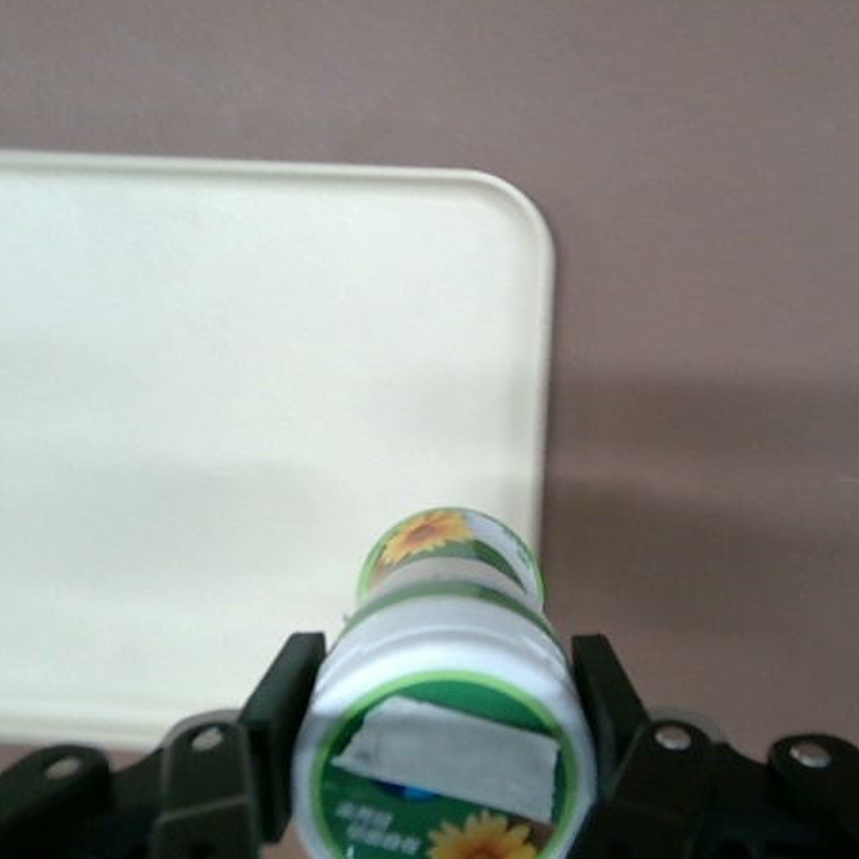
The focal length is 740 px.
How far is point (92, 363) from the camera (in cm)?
32.0
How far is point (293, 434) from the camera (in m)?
0.323
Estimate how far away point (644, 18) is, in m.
0.284
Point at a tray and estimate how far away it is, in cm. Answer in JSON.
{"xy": [168, 443], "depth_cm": 32.6}
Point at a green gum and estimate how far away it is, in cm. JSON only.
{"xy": [443, 699], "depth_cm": 12.4}
